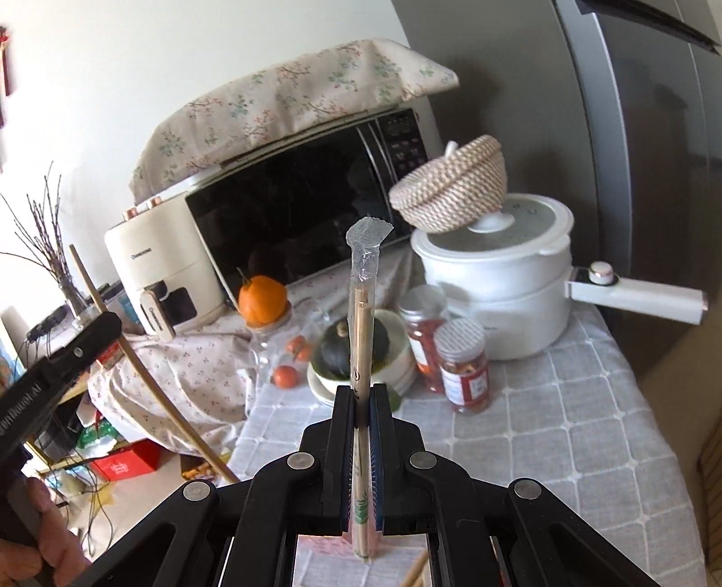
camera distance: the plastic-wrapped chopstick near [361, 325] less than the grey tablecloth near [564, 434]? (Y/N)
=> Y.
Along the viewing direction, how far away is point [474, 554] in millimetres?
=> 46 mm.
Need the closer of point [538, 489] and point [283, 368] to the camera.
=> Point [538, 489].
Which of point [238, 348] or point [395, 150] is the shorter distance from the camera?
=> Point [395, 150].
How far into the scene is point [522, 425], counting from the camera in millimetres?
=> 355 mm.
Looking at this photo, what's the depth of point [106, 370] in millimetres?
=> 610 mm.
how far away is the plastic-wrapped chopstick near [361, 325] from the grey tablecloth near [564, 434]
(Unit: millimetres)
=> 342 mm.
